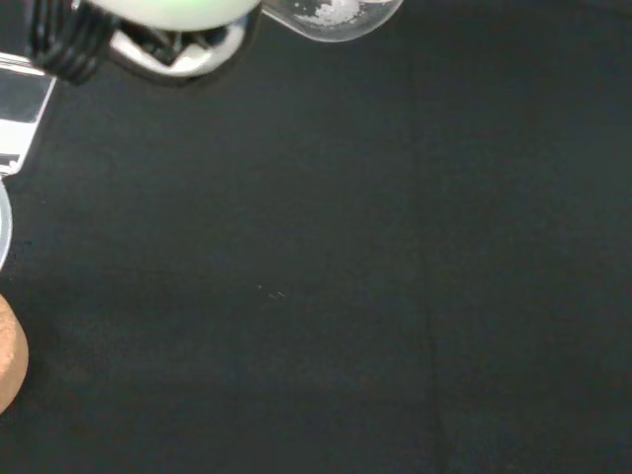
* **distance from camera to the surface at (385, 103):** 0.476 meters
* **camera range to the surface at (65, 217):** 0.380 meters
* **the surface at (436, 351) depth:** 0.377 meters
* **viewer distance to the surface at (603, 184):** 0.479 meters
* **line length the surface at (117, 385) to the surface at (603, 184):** 0.385 meters
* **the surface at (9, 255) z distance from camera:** 0.363 meters
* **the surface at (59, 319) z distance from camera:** 0.348 meters
